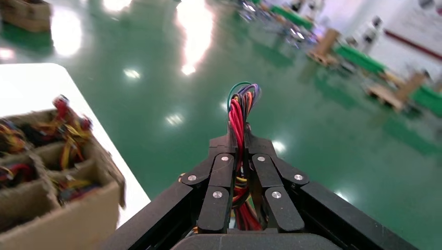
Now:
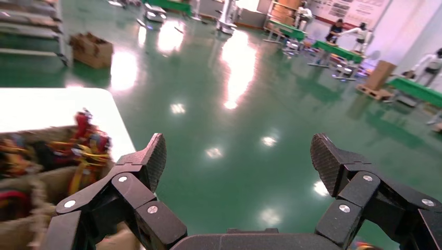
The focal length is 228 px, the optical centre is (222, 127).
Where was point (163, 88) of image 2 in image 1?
[116, 55]
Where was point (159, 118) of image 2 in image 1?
[114, 87]
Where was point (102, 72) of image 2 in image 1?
[42, 38]
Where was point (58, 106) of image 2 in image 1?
[12, 84]
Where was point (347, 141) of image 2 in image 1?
[295, 105]
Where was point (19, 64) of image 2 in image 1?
out of view
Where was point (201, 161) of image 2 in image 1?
[161, 129]
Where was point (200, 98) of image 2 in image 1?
[157, 65]
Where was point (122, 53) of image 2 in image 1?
[63, 14]
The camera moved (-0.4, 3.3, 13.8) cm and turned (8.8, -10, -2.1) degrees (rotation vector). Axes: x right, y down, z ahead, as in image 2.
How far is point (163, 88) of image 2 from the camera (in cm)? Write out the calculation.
Same point in image 1: (116, 55)
Lens distortion: small
Without the rotation = (116, 55) rotated by (-8.8, 10, 2.1) degrees = (166, 92)
Shift in y = 92 - 88 = 4 px, too small to triangulate
Depth by eye: about 278.4 cm
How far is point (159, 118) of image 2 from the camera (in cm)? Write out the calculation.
Same point in image 1: (114, 87)
Lens distortion: small
Without the rotation = (114, 87) rotated by (-8.8, 10, 2.1) degrees = (161, 121)
Shift in y = 121 - 118 = 3 px, too small to triangulate
Depth by eye: about 227.1 cm
